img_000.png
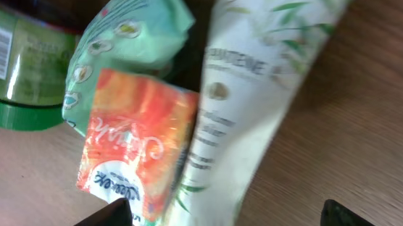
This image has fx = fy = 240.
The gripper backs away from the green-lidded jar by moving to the right.
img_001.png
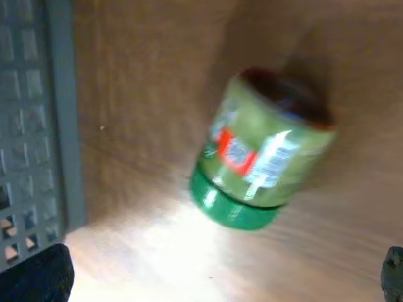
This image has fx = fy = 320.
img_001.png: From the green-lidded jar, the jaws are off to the left as seen in the photo.
